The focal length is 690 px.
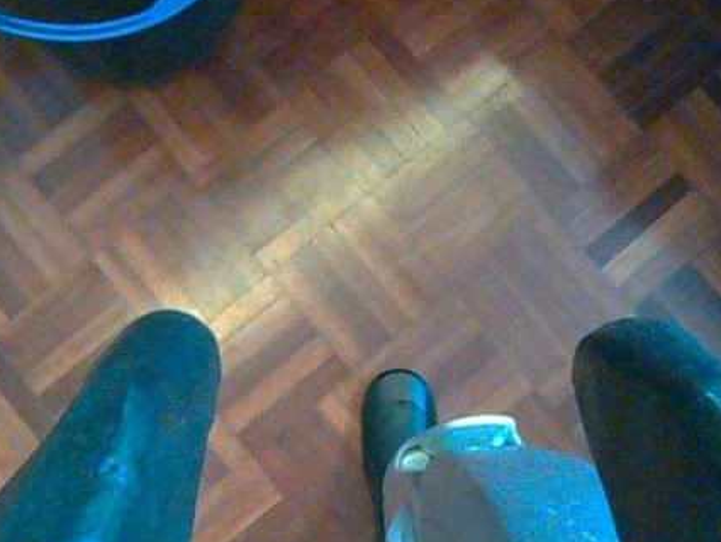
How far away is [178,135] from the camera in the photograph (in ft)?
2.23

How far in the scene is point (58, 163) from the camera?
674 millimetres

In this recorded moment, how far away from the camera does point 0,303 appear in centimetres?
65.2

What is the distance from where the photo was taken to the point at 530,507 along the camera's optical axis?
0.18 meters

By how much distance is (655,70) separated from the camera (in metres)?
0.70

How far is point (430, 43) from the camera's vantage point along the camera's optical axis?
695 mm

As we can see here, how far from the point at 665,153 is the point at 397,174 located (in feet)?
0.87

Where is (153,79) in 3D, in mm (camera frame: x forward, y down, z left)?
(673, -186, 204)

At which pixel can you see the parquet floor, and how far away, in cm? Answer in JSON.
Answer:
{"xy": [362, 163], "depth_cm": 67.5}

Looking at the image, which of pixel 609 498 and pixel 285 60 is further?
pixel 285 60

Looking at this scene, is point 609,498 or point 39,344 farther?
point 39,344

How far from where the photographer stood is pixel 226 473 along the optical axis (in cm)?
62.6

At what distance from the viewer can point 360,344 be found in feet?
2.12

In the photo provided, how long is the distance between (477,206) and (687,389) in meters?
0.60

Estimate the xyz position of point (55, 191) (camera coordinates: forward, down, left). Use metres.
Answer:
(0.670, -0.078, 0.303)

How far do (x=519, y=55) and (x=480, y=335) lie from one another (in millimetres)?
283

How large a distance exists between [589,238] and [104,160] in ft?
1.58
